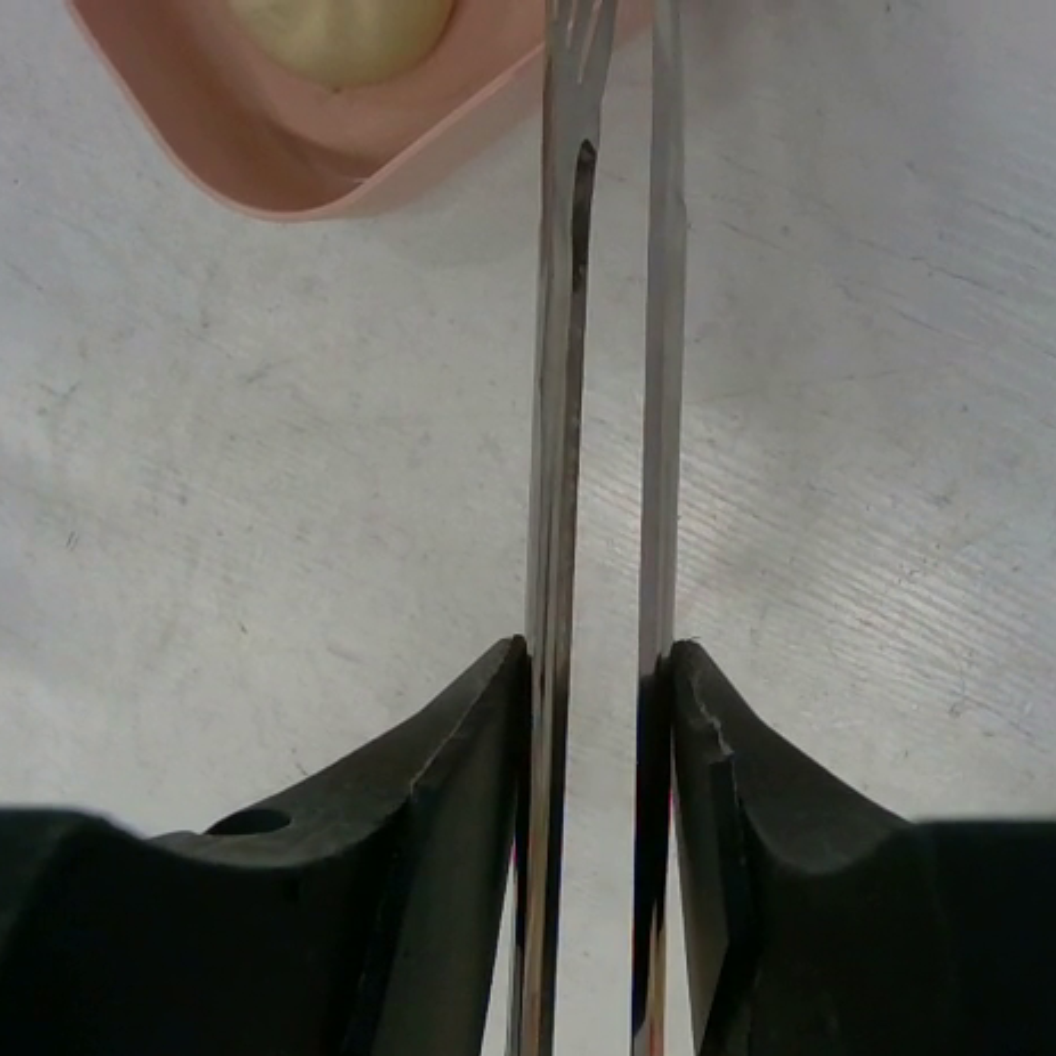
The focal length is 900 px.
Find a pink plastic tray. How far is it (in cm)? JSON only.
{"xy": [288, 149], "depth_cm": 23.7}
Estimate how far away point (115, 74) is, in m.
0.204
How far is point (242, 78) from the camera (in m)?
0.235
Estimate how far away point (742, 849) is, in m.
0.069
